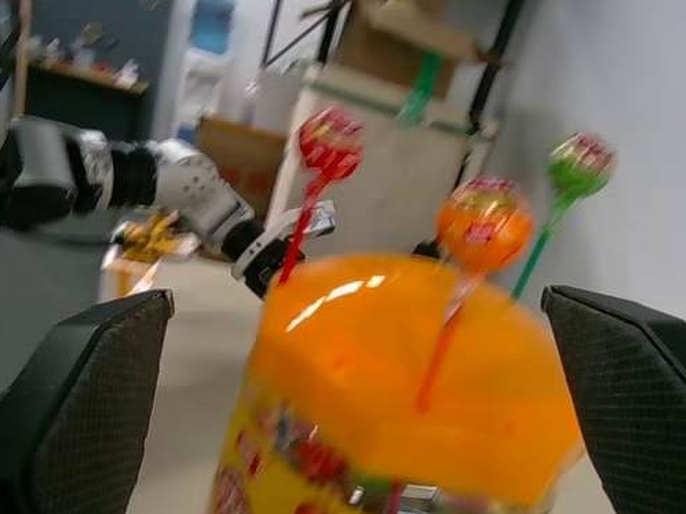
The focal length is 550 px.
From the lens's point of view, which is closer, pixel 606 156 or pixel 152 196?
pixel 606 156

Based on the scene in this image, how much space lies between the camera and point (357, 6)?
105.9cm

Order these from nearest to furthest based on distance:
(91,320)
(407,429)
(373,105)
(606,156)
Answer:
(91,320) < (407,429) < (606,156) < (373,105)

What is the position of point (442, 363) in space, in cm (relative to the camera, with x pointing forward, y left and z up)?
(17.5, -3.2, -3.4)

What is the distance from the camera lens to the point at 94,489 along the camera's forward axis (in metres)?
0.067

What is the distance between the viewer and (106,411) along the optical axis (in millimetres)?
73

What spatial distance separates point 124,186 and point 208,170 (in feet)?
0.269

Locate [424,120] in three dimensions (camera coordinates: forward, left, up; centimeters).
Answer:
(102.4, -15.3, 25.4)

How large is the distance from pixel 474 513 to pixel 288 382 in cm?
7.5

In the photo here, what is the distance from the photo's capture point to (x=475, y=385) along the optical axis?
0.175 metres

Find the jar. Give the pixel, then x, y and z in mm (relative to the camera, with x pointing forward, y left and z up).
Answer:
(387,400), at (169, -14, -45)

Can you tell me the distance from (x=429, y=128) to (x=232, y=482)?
2.985 ft

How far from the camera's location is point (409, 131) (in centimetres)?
102.7

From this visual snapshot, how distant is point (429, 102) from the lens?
101.3cm

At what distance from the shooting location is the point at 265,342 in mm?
197

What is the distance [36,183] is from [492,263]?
0.334 metres

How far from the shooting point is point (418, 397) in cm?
16.8

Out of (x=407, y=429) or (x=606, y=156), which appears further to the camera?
(x=606, y=156)
